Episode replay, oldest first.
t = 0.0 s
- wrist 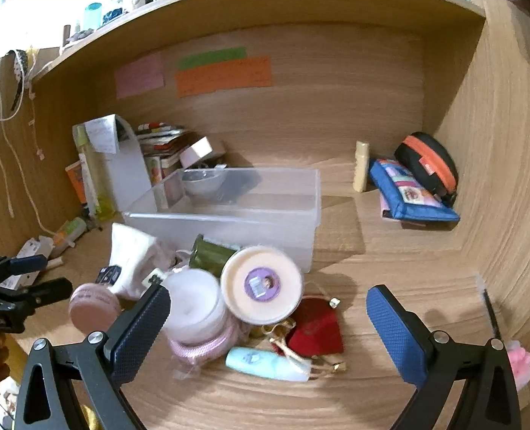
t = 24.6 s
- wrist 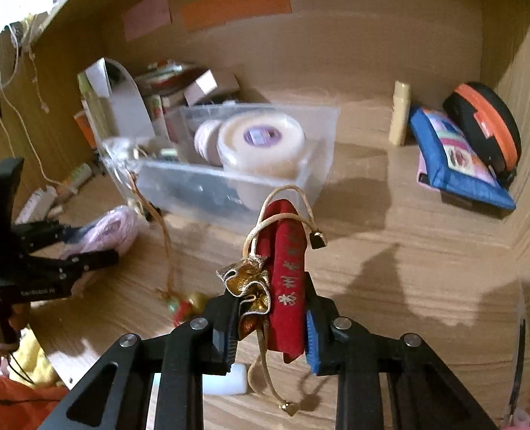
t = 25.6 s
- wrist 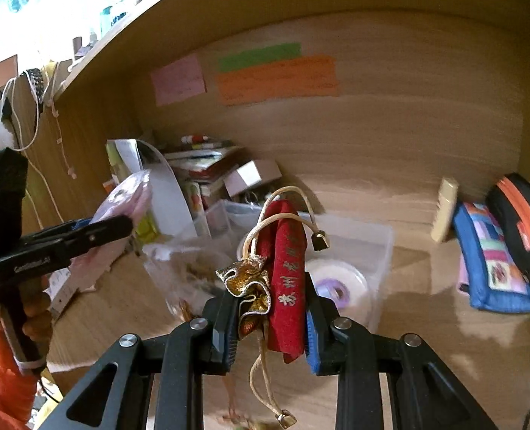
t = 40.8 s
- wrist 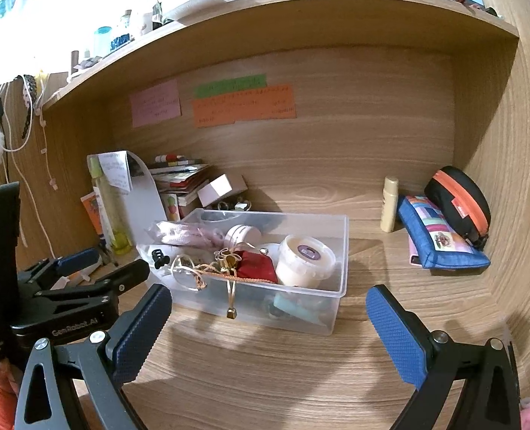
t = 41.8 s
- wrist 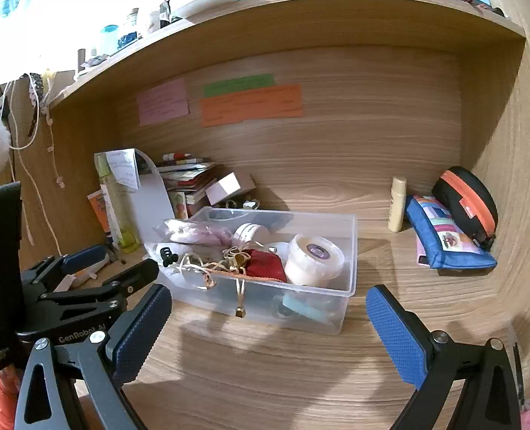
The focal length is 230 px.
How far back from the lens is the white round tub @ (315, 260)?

23.1cm

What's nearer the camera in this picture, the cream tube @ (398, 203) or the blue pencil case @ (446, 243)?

The blue pencil case

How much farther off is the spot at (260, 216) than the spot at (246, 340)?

13.6cm

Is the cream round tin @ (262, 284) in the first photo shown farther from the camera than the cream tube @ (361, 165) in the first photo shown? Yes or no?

No

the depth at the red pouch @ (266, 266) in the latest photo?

26.6cm

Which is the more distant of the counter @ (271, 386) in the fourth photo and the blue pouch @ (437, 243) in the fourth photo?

The blue pouch

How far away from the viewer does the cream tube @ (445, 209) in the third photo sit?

26.0cm

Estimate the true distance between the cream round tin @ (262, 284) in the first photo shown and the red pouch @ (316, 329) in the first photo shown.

6.5cm

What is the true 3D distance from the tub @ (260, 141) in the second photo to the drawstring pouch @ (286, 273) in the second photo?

10.8cm

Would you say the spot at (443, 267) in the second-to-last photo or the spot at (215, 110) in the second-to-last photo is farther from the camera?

The spot at (215, 110) in the second-to-last photo

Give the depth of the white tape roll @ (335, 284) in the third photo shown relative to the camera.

16.9cm

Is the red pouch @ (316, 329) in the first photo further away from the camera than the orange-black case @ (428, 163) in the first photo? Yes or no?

No

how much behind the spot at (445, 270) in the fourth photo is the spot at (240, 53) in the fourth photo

7.1cm

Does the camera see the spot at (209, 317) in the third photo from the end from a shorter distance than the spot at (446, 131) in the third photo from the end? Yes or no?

Yes

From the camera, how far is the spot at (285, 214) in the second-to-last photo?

35.0cm

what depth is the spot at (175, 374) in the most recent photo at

19.5cm

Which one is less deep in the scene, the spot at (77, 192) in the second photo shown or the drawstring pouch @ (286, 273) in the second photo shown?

The drawstring pouch @ (286, 273) in the second photo shown

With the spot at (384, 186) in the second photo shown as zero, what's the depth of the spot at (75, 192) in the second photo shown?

10.4cm

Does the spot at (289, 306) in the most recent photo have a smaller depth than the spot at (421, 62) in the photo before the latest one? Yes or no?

Yes

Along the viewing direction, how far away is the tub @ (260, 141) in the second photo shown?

16.8cm

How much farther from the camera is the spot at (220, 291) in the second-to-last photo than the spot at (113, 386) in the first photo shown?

20.1cm

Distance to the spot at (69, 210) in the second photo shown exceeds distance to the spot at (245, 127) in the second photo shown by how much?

13.8cm

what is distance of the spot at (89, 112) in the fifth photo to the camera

39.8cm

